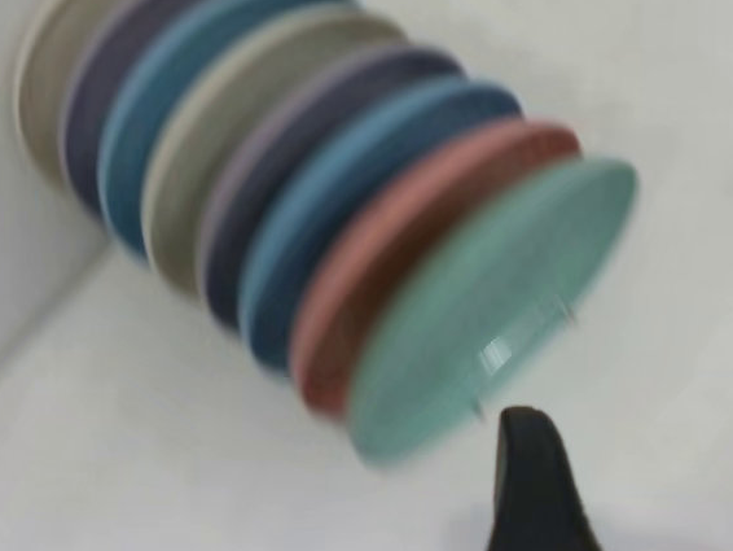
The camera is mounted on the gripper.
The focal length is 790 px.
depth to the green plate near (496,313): 0.450 m.
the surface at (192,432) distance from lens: 0.533 m.
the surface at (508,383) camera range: 0.497 m.
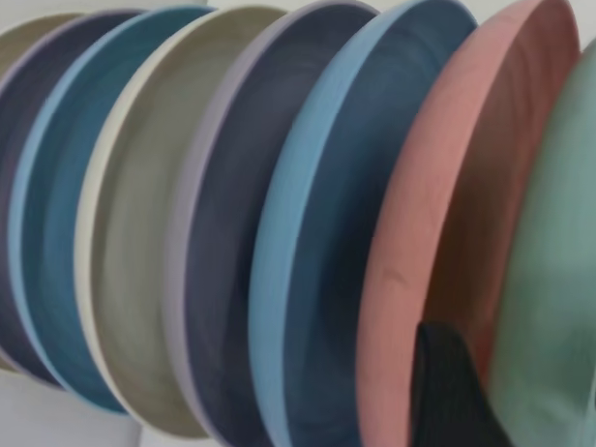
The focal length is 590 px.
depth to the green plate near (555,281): 0.148 m.
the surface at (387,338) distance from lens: 0.147 m.
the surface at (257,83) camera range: 0.208 m.
